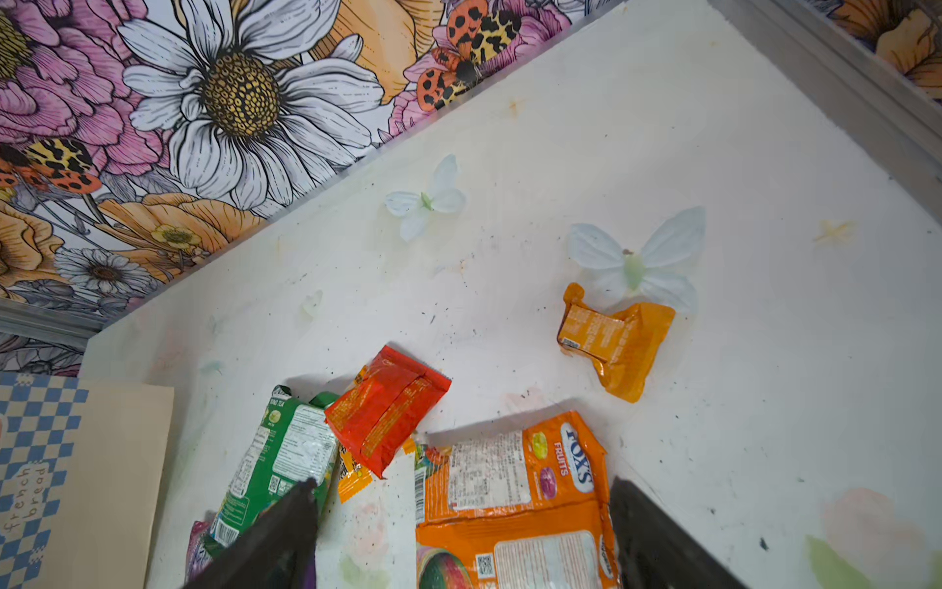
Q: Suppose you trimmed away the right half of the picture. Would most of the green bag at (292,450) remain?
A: yes
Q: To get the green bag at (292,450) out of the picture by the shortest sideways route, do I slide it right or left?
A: left
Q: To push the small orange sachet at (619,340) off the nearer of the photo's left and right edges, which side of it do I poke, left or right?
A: left
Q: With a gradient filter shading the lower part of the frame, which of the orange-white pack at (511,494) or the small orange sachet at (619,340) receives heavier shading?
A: the orange-white pack
